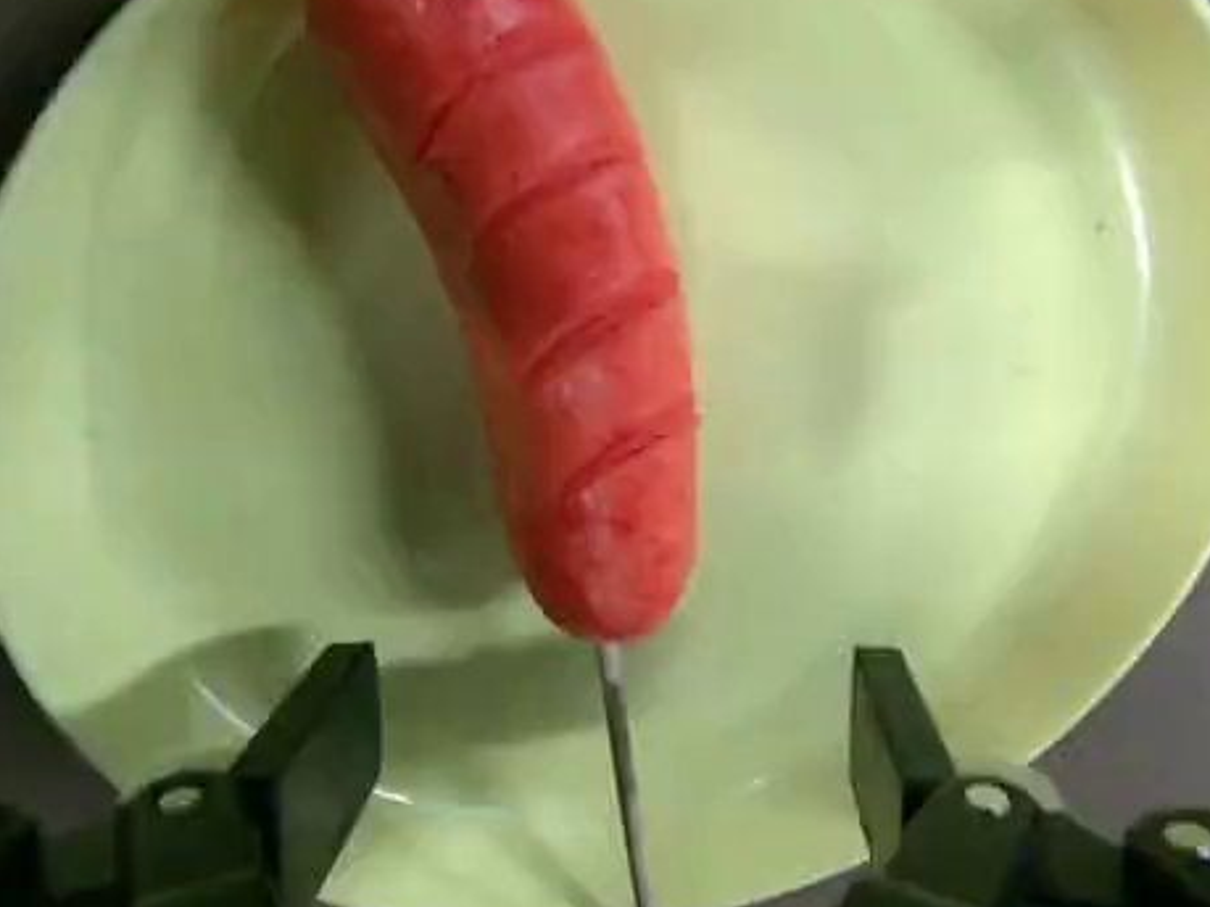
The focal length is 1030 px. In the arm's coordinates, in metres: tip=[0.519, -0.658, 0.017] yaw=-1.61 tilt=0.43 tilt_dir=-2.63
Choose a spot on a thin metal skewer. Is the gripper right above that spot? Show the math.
Thin metal skewer: pixel (623, 789)
Going straight down, the gripper lands at: (620, 686)
Offset right in the image ≈ 0.000 m
Offset up in the image ≈ -0.019 m
Image right, in the arm's axes = (cos(yaw), sin(yaw)) = (cos(-1.61), sin(-1.61)) = (-0.039, -0.999)
Image up, in the arm's axes = (-sin(yaw), cos(yaw)) = (0.999, -0.039)
Move = offset right × image right + offset up × image up = 0.000 × (-0.039, -0.999) + (-0.019) × (0.999, -0.039) = (-0.019, 0.001) m
New position = tip + move = (0.519, -0.658) + (-0.019, 0.001) = (0.500, -0.657) m
Length of the move = √((-0.019)² + 0.001²) = 0.019 m
Lined up (within 0.02 m)? 0.019 < 0.02, so yes
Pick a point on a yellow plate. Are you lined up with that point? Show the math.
Yellow plate: pixel (931, 286)
Going straight down, the gripper lands at: (620, 686)
Offset right in the image ≈ 0.055 m
Offset up in the image ≈ 0.051 m
Image right, in the arm's axes = (cos(yaw), sin(yaw)) = (cos(-1.61), sin(-1.61)) = (-0.039, -0.999)
Image up, in the arm's axes = (-sin(yaw), cos(yaw)) = (0.999, -0.039)
Move = offset right × image right + offset up × image up = 0.055 × (-0.039, -0.999) + 0.051 × (0.999, -0.039) = (0.049, -0.057) m
New position = tip + move = (0.519, -0.658) + (0.049, -0.057) = (0.568, -0.715) m
Length of the move = √(0.049² + (-0.057)²) = 0.075 m
Lined up (within 0.02 m)? 0.075 ≥ 0.02, so no
